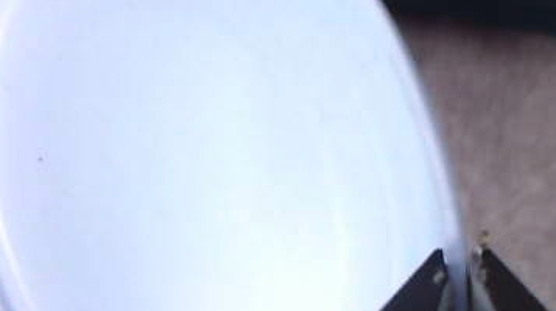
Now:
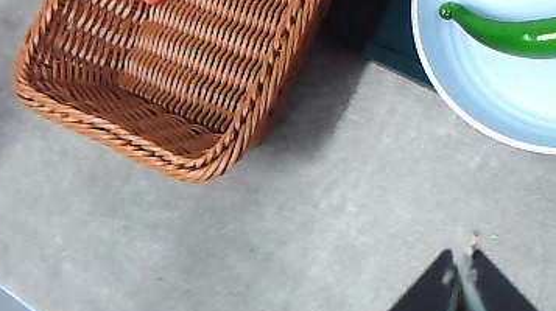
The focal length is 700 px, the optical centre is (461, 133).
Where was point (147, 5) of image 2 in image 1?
out of view
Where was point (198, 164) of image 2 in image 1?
out of view
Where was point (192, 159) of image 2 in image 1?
out of view
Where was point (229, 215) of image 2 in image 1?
hidden
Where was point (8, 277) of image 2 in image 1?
out of view
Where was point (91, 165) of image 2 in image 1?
out of view
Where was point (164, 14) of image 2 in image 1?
out of view
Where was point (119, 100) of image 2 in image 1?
out of view
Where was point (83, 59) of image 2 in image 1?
out of view
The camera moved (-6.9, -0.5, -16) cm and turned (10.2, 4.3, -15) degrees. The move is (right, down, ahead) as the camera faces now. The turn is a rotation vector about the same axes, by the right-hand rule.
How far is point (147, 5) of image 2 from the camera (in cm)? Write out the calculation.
Same point in image 1: out of view, so can't triangulate
Estimated depth ~ 50.7 cm
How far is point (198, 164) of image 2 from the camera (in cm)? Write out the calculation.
Same point in image 1: out of view, so can't triangulate
Estimated depth ~ 39.2 cm
